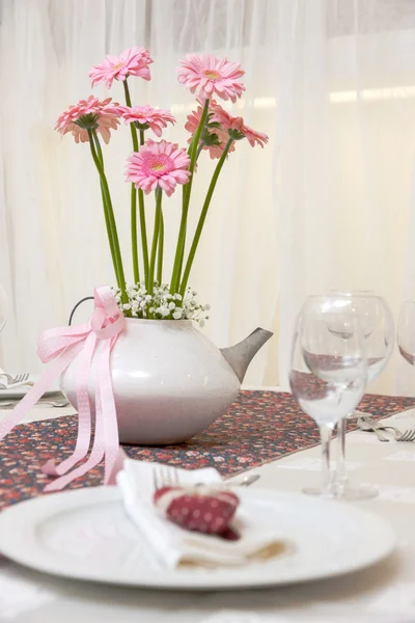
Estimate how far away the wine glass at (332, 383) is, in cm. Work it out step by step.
Edges: (327, 295), (327, 495)
Physical size ~ 20.0 cm
Size in the image = 495 - 295 = 200 px
Focal length ~ 860 px
Depth = focal length * physical size / size in the image = 860 * 20.0 / 200 = 86.0 cm
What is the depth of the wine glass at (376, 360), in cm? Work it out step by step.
Edges: (365, 292), (363, 499)
Physical size ~ 26.6 cm
Size in the image = sqrt((365 - 363)**2 + (499 - 292)**2) = 207 px
Depth = focal length * physical size / size in the image = 860 * 26.6 / 207 = 110.5 cm
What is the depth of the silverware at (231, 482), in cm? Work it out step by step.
Edges: (196, 485), (260, 475)
Physical size ~ 6.7 cm
Size in the image = sqrt((260 - 196)**2 + (485 - 475)**2) = 65 px
Depth = focal length * physical size / size in the image = 860 * 6.7 / 65 = 88.6 cm
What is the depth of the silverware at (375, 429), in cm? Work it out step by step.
Edges: (356, 420), (389, 439)
Physical size ~ 5.9 cm
Size in the image = sqrt((389 - 356)**2 + (439 - 420)**2) = 38 px
Depth = focal length * physical size / size in the image = 860 * 5.9 / 38 = 133.5 cm
